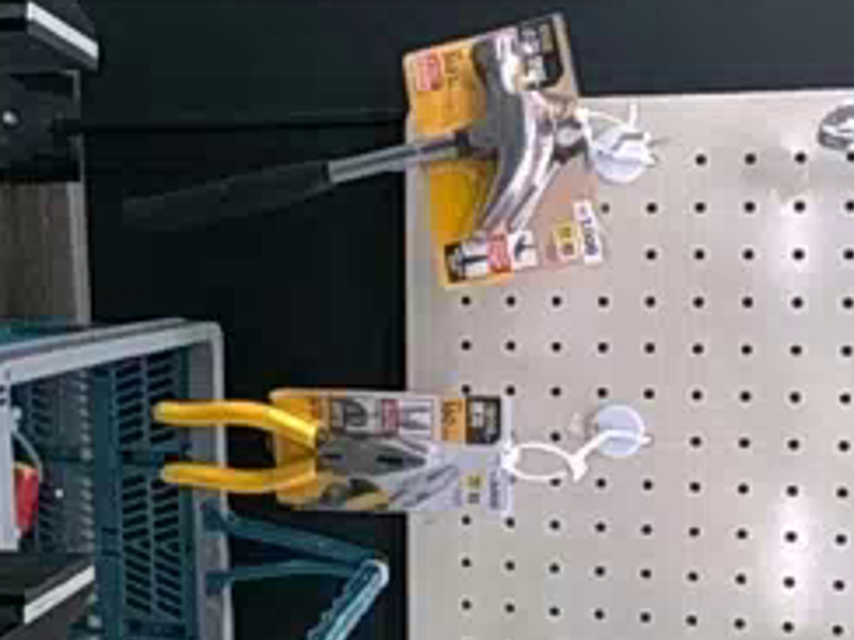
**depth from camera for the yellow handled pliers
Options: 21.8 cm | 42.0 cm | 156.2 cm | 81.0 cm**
42.0 cm

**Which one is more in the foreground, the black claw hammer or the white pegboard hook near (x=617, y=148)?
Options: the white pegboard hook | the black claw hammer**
the black claw hammer

